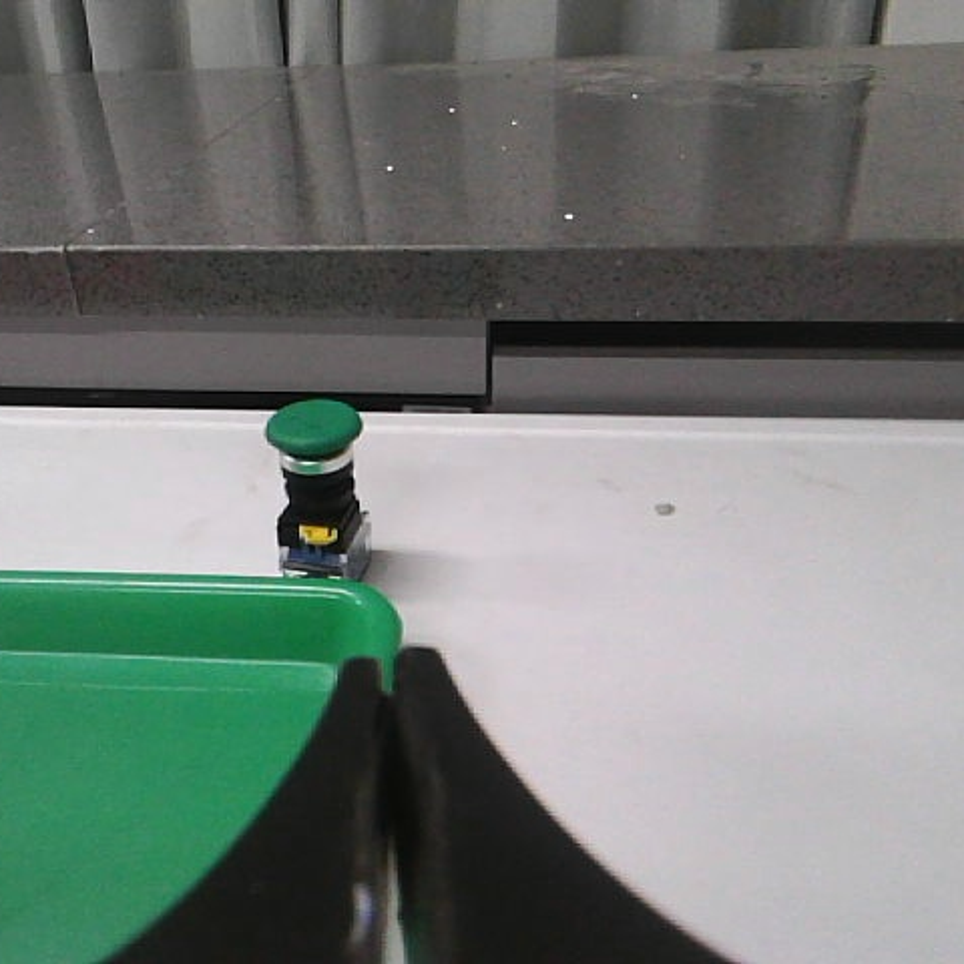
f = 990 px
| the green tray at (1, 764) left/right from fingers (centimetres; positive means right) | -13.5 |
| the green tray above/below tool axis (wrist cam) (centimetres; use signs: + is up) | -14.7 |
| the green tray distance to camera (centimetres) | 34.1 |
